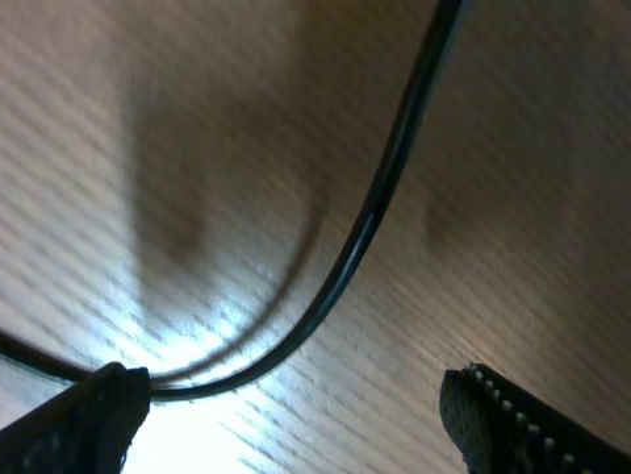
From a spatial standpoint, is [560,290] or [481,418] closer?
[481,418]

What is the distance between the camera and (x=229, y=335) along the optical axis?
13.3cm

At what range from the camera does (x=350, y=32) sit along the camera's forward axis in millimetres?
119

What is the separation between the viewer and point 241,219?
0.413 feet

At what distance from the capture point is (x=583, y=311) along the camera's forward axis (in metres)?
0.145

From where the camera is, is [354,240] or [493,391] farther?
[354,240]

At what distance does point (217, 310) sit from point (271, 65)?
0.074 metres

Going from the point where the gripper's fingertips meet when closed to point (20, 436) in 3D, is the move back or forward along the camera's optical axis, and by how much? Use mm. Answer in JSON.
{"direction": "back", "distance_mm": 34}

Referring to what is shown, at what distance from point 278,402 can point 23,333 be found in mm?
82

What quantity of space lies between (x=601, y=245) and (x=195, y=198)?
12.9 centimetres

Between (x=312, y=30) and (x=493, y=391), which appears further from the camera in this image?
(x=312, y=30)

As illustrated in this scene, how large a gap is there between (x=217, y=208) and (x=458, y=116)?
7.6 centimetres

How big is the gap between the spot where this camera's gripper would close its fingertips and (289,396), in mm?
48

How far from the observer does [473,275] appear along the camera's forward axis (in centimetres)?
13.8

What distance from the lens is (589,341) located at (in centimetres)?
14.7

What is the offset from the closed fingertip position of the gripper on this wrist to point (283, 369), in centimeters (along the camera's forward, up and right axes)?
(4.2, -0.9, -0.5)

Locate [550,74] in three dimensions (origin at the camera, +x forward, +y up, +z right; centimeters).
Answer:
(12.8, 4.8, 6.9)

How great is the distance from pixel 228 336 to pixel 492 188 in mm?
93

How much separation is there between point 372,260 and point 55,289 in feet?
0.315

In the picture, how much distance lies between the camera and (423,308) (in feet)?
0.453

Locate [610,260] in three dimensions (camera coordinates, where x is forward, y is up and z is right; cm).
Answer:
(14.2, -0.8, 9.6)

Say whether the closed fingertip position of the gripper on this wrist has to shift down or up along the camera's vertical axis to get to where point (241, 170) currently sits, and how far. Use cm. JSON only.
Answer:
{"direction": "up", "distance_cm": 5.3}

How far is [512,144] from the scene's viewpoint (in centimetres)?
13.1

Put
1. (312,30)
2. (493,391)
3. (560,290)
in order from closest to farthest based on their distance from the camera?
(493,391) → (312,30) → (560,290)

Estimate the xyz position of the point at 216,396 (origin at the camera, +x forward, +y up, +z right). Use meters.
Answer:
(0.136, -0.052, -0.032)

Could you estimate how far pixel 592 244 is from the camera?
140 millimetres

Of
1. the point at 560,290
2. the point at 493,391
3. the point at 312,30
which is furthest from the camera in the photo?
the point at 560,290
